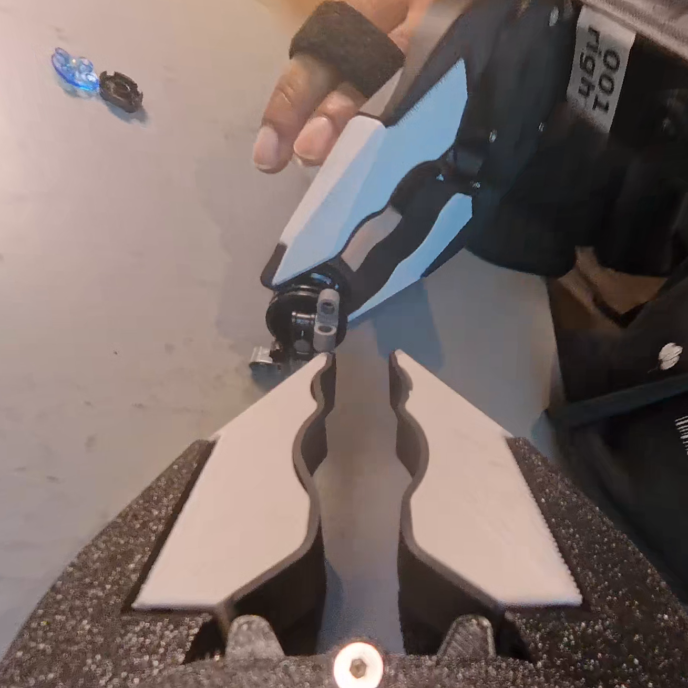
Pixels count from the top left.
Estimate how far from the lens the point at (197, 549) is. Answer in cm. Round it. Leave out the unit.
7
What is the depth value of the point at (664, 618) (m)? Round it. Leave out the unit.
0.05
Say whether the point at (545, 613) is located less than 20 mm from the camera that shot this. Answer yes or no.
No
